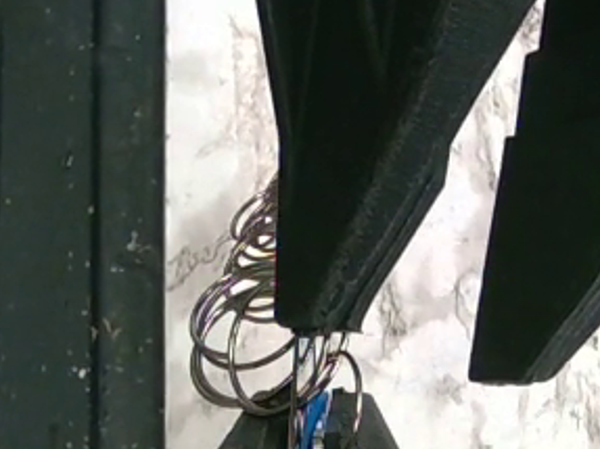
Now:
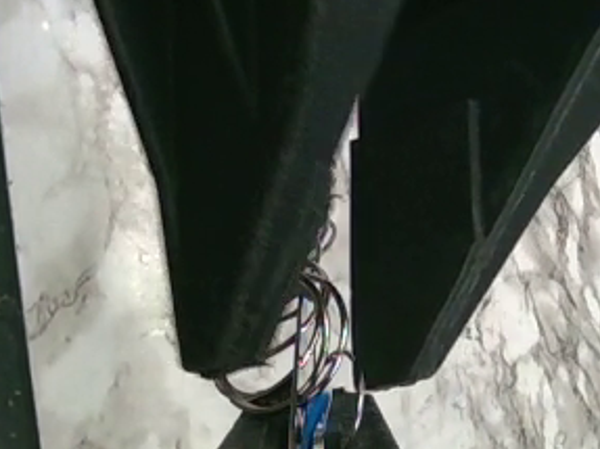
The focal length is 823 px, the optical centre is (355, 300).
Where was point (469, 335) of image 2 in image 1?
[595, 344]
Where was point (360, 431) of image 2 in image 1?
on the gripper
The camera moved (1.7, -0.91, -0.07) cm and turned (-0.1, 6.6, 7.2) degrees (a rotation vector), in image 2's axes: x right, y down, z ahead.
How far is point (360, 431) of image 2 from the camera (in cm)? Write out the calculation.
Match in image 1: it moves with the camera, so can't triangulate
Depth ≈ 11.7 cm
